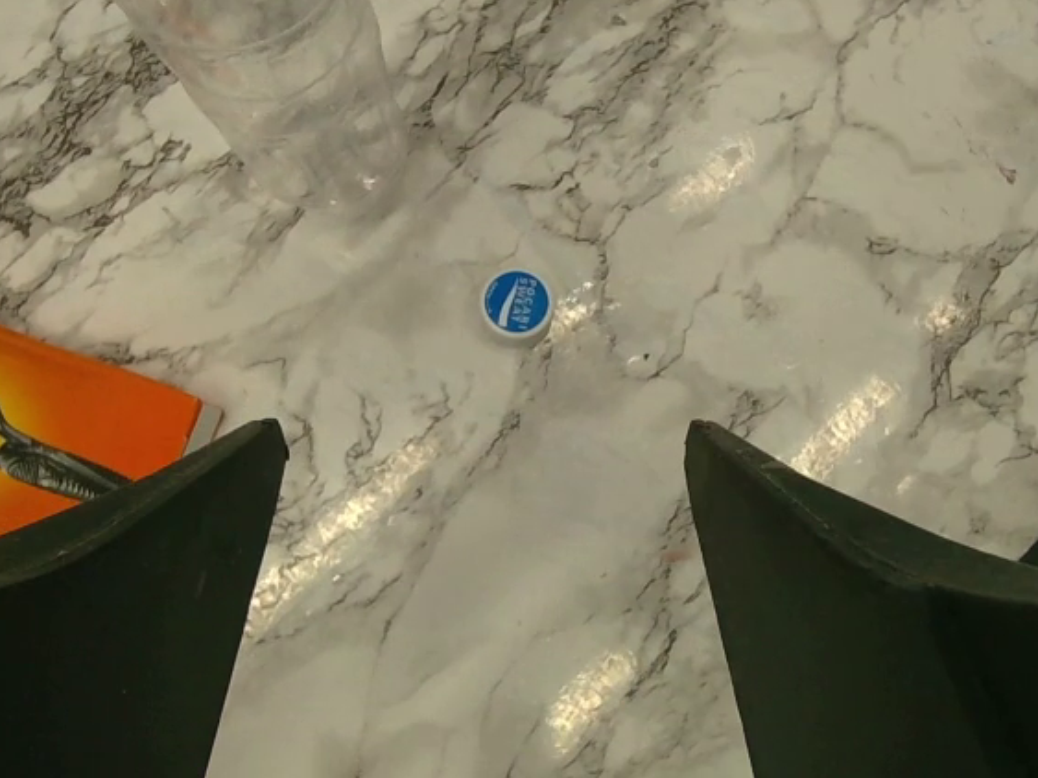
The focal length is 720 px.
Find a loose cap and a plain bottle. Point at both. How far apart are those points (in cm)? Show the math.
Loose cap: pixel (515, 303), depth ≈ 27.9 cm
Plain bottle: pixel (268, 26), depth ≈ 17.5 cm
Offset across the image ≈ 8.7 cm
Depth offset = 27.9 - 17.5 = 10.4 cm
Distance = sqrt(offset across the image^2 + depth offset^2) = sqrt(8.7^2 + 10.4^2) = 13.6 cm
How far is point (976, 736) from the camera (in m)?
0.062
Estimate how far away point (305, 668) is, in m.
0.265
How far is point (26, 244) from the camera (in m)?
0.295
